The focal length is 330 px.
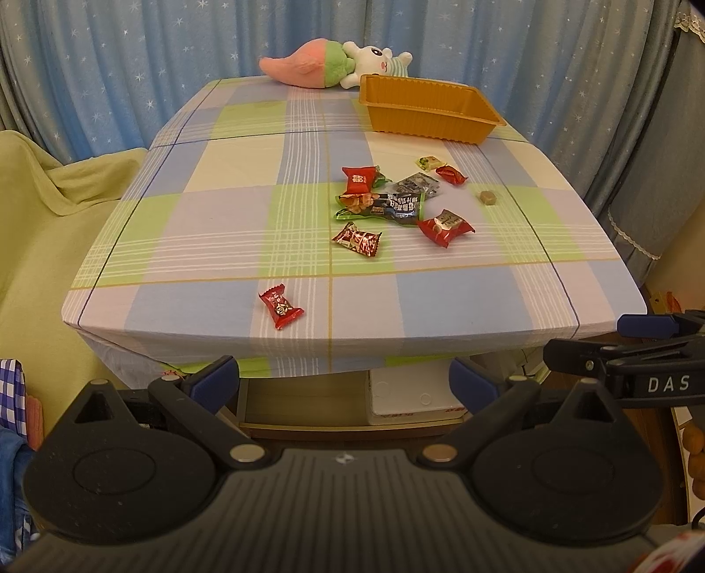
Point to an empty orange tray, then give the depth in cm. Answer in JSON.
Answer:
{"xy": [428, 115], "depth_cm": 52.1}

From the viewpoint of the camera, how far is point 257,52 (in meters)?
0.82

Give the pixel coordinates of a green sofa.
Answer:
(40, 229)

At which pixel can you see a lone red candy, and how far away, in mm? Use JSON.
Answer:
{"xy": [281, 305], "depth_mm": 312}

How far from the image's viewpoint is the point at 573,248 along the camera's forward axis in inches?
15.85

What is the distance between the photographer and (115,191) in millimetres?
970

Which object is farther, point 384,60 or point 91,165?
point 91,165

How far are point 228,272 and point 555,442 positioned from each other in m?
0.35

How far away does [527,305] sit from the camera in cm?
33.8

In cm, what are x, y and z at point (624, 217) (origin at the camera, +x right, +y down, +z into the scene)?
(124.0, -27.3, 104.4)

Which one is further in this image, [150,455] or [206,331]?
[206,331]

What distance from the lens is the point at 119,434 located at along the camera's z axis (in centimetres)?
5.6

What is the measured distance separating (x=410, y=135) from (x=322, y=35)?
59.4cm

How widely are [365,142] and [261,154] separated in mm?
185

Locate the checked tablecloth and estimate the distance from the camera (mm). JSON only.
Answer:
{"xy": [212, 221], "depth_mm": 409}

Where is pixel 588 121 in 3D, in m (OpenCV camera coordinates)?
(1.055, -0.683, 1.009)

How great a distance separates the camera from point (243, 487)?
49 mm

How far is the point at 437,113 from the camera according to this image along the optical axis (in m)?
0.51

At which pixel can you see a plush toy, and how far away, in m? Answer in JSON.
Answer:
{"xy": [335, 66], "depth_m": 0.665}

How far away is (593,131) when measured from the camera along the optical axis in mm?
1019

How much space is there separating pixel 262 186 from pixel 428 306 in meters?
0.29

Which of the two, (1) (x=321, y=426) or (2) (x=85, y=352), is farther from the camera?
(1) (x=321, y=426)
